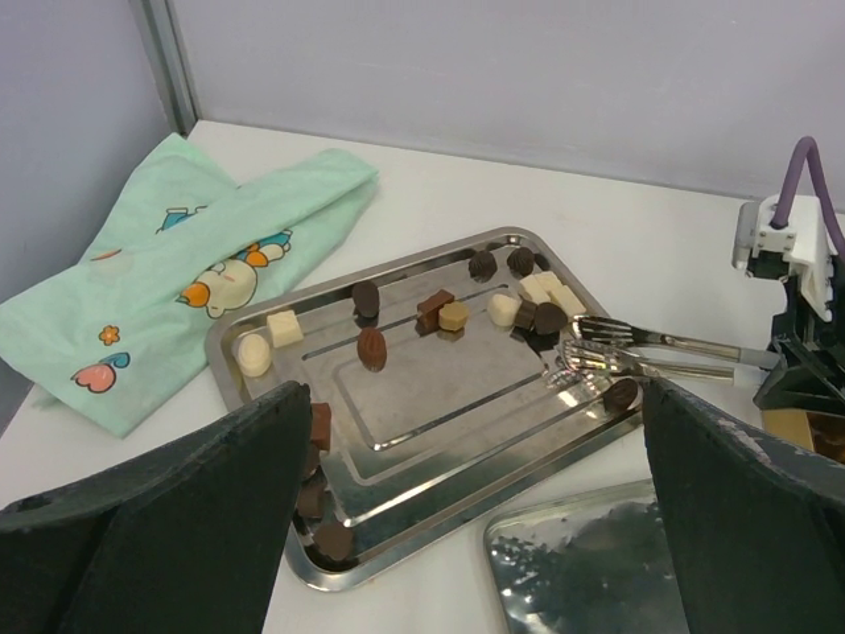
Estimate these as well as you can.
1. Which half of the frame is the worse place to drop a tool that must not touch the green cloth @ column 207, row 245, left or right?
Left
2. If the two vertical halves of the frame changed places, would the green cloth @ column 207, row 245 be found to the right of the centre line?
Yes
